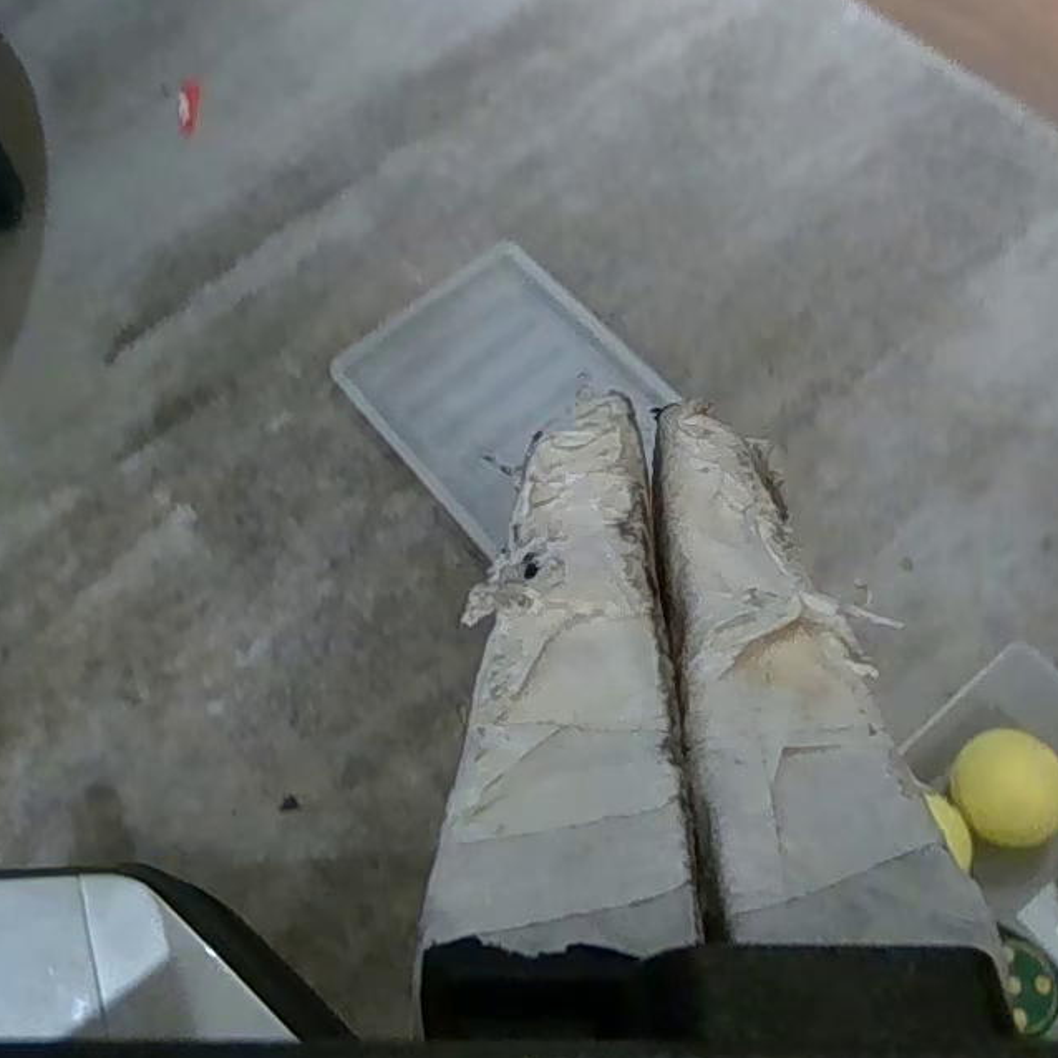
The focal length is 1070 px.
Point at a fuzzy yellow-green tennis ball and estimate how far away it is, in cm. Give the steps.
Location: (1009, 785)
Edges: (972, 827), (1049, 749)
Size in pixels = √((1049 − 972)² + (827 − 749)²) = 110 px
Actual size ≈ 6.2 cm
Depth = focal length × actual size ÷ size in pixels = 1070 × 6.2 ÷ 110 = 60.3 cm
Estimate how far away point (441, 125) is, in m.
0.949
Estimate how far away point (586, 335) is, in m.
0.828
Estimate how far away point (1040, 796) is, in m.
0.593
